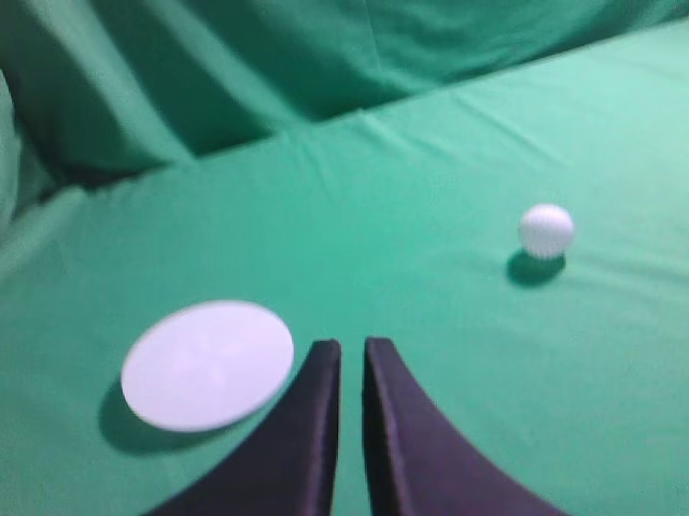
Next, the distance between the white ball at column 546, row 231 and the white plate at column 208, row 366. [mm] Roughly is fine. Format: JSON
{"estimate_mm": 261}
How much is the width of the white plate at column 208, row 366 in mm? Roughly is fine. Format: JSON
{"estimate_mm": 116}
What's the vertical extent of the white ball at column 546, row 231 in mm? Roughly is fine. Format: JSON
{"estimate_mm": 38}
